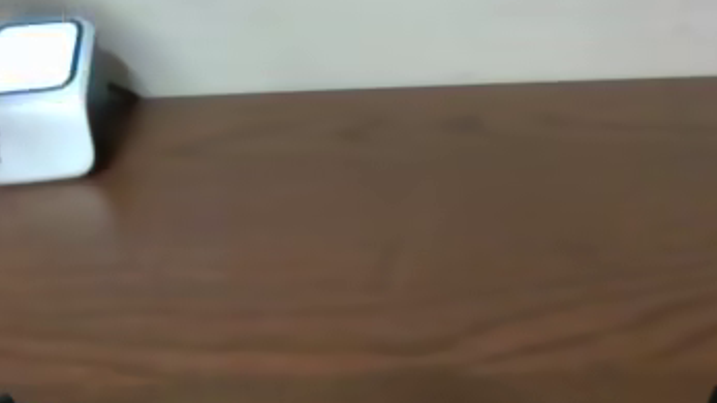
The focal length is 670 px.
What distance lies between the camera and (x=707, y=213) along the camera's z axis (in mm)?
427

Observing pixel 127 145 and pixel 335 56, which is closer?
pixel 127 145

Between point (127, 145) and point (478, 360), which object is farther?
point (127, 145)

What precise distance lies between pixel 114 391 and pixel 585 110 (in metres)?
0.426

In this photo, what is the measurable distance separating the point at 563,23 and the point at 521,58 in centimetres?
4.6

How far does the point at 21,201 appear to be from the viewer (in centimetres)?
46.9

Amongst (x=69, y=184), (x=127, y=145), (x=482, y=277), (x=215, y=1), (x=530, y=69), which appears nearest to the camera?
(x=482, y=277)

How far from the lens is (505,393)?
0.307 meters

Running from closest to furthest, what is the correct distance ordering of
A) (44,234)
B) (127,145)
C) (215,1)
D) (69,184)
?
1. (44,234)
2. (69,184)
3. (127,145)
4. (215,1)

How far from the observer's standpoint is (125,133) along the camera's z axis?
1.832 ft

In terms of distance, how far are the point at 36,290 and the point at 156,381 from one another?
115 mm

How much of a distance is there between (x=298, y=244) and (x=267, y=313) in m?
0.063

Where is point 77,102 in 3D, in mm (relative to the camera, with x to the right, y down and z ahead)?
(-198, -70, 469)

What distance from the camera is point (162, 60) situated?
0.602m

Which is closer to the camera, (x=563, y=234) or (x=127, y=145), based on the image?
(x=563, y=234)

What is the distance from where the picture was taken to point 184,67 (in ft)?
1.988

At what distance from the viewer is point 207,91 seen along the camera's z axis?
2.030 feet

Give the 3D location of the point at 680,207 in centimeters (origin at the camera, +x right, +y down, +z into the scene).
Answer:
(20.9, 0.4, 43.5)

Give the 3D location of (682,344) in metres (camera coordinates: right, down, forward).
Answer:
(0.160, 0.070, 0.329)

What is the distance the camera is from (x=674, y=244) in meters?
0.400

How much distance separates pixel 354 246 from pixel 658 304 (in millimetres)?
172

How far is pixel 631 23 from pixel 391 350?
0.411 metres

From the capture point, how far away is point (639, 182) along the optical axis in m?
0.462
